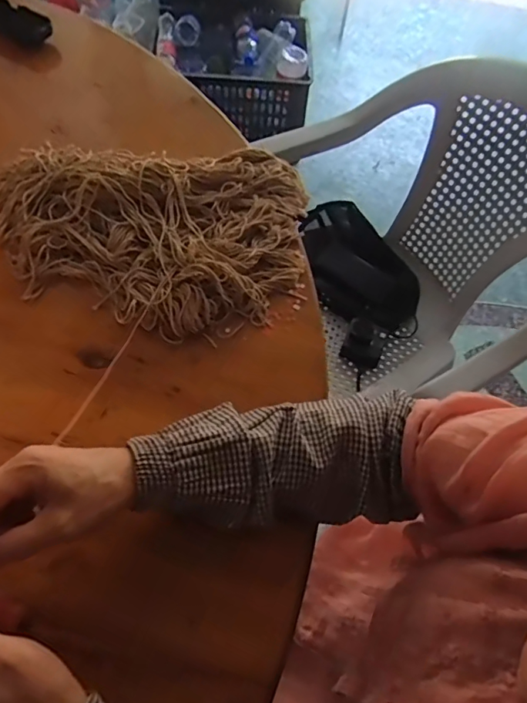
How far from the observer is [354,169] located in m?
1.68

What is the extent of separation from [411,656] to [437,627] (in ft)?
0.10

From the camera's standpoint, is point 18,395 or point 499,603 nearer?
point 499,603

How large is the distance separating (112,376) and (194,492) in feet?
0.56

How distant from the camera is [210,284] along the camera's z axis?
49.7cm

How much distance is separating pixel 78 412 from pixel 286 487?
0.688 ft

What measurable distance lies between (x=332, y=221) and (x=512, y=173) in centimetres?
34.3

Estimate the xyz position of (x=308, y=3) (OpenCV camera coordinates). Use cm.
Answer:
(22.1, -170.9, 242.7)

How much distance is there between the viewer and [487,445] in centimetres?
32.3

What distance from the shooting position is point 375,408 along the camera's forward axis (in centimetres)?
40.4

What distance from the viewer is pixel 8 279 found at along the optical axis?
514 millimetres

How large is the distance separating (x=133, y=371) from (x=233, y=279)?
134mm

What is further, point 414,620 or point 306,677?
point 306,677

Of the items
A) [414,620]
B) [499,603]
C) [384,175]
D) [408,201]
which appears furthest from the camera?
[384,175]

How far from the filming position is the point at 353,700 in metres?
0.38

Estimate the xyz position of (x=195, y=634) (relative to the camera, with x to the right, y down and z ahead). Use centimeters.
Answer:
(-5.3, 21.8, 38.1)

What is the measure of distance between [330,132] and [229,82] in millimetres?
691

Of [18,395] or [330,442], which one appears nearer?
[330,442]

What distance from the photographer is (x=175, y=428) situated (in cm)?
39.0

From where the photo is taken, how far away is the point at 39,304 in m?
0.51

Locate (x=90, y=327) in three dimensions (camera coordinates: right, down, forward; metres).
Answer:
(-0.174, -0.024, 0.496)

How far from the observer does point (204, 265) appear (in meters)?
0.49

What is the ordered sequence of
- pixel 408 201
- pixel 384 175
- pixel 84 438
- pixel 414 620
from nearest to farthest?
pixel 414 620
pixel 84 438
pixel 408 201
pixel 384 175
